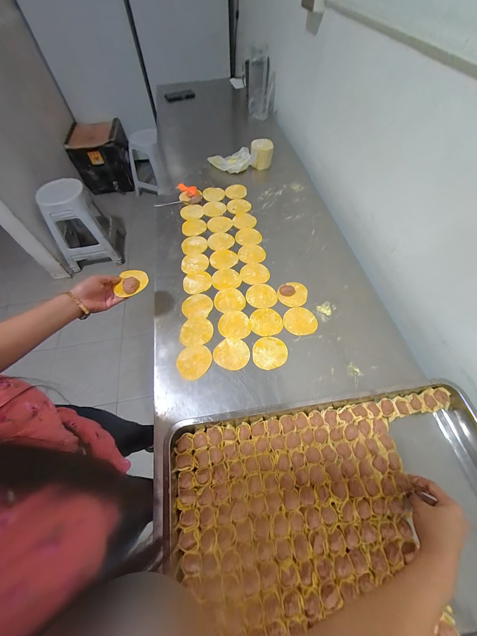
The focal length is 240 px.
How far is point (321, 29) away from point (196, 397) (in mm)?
1214

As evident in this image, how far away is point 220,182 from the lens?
1.01 meters

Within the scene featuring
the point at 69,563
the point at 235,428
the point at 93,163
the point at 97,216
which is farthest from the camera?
the point at 93,163

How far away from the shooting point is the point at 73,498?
0.726ft

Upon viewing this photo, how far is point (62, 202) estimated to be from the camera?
1.41 meters

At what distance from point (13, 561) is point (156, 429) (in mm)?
345

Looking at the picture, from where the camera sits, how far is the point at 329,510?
1.339 ft

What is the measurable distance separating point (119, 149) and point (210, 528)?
2696 millimetres

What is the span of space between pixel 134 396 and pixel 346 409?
1165mm

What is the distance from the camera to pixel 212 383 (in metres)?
0.55

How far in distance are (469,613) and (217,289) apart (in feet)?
2.40

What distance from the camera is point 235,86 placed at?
1408 mm

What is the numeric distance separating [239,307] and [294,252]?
25.3cm

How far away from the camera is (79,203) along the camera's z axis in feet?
4.68

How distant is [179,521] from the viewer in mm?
405

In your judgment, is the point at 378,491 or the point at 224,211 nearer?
the point at 378,491

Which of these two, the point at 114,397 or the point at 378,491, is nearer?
the point at 378,491

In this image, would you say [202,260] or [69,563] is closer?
[69,563]

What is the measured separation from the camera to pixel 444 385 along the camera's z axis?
48.9cm

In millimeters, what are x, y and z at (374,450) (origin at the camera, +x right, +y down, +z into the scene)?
(251, 243, 450)

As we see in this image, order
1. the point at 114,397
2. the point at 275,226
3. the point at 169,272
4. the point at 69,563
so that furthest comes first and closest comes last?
the point at 114,397, the point at 275,226, the point at 169,272, the point at 69,563

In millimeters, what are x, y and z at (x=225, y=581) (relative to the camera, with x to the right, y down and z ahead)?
(-20, 396, 366)

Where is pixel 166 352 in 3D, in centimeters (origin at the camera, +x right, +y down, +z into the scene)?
(-17.6, 8.3, 59.4)
